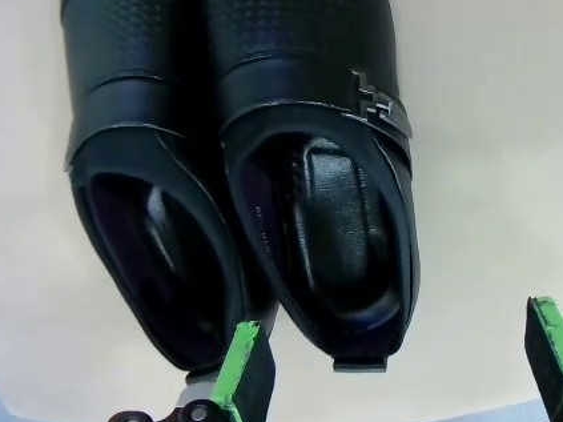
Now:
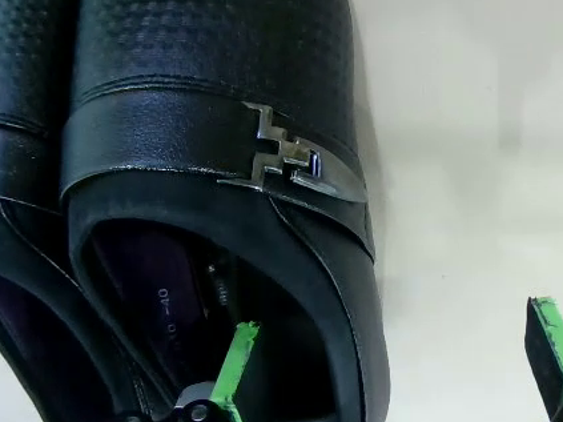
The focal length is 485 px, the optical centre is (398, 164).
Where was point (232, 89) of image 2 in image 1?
[338, 60]
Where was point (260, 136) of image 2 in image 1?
[361, 89]
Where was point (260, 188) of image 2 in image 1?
[365, 120]
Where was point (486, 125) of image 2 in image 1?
[479, 96]
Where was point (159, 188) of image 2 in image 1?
[305, 116]
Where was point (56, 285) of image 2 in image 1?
[198, 194]
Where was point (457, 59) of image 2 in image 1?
[460, 49]
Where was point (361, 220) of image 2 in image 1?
[409, 150]
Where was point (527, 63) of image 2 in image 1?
[508, 53]
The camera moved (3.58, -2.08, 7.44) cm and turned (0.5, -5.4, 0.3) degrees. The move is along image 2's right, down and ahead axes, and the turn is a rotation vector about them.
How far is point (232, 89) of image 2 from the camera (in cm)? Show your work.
In image 1: (338, 60)
Lens distortion: too large to triangulate
Estimated depth ≈ 11.6 cm
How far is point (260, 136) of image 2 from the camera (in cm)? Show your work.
In image 1: (361, 89)
Lens distortion: small
Corrected for the turn = (361, 89) rotated by (-0.5, 5.4, -0.3) degrees = (406, 94)
Parallax in x = 406 − 260 = 146 px
Pixels from centre = 406 − 398 = 8 px
Depth = (focal length × move right − pixels from centre × move ahead) ÷ parallax = (485 × 3.58 − 8 × 7.44) ÷ 146 = (1736.3 − 59.52) ÷ 146 = 1676.78 ÷ 146 = 11.5 cm
